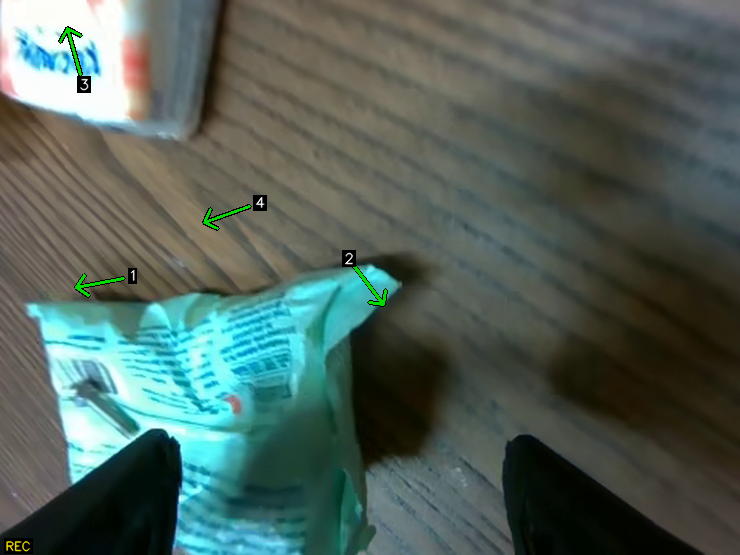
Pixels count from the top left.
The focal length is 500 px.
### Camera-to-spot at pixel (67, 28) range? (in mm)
approximately 110 mm

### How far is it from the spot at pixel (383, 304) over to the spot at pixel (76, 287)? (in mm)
approximately 111 mm

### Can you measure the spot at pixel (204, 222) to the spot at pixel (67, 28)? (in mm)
approximately 56 mm

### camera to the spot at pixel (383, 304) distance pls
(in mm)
approximately 124 mm

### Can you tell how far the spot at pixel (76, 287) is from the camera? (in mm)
approximately 166 mm

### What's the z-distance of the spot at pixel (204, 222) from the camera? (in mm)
approximately 141 mm

